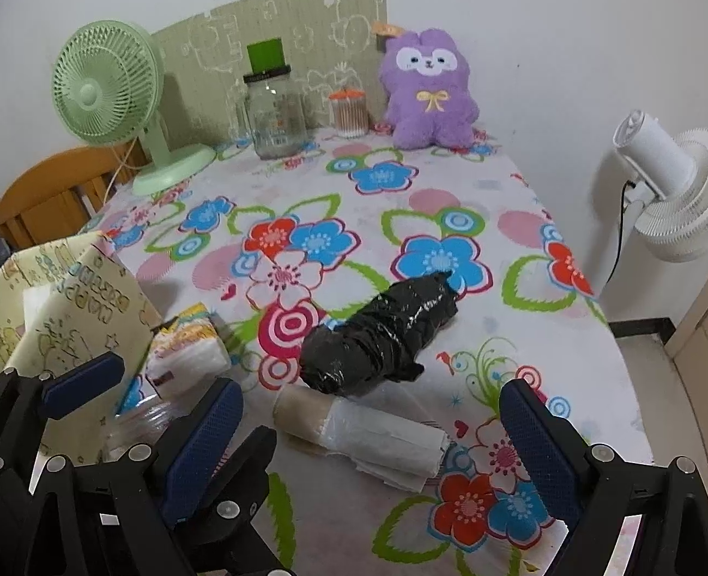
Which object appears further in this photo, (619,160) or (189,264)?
(619,160)

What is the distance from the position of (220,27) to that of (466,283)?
1.981 feet

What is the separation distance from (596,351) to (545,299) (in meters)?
0.06

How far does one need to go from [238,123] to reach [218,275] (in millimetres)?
435

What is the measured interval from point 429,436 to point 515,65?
605 millimetres

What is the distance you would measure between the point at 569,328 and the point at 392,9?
1.771 ft

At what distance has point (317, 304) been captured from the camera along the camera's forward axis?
247 mm

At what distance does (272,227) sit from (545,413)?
30.5 cm

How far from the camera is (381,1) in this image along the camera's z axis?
402mm

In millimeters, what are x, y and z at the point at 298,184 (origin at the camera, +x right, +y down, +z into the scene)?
(-70, -129, 402)

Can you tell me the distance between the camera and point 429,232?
0.29 m

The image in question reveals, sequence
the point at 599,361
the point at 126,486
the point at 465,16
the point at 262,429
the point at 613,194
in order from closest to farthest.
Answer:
the point at 126,486, the point at 262,429, the point at 599,361, the point at 465,16, the point at 613,194

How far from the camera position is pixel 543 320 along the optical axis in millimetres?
209

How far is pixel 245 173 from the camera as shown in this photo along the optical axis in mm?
457

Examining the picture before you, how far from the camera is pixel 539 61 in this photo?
0.43 metres

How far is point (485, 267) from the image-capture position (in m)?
0.26

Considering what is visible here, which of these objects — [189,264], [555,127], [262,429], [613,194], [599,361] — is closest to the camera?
[262,429]

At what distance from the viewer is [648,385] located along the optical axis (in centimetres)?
79.2

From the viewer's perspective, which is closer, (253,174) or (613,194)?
(253,174)

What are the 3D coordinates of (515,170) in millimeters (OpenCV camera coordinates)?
(206, -152, 377)

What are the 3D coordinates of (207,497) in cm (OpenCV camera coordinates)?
(-4.5, 6.3, 8.1)

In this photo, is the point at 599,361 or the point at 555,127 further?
the point at 555,127

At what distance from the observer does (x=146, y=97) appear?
35.9 cm
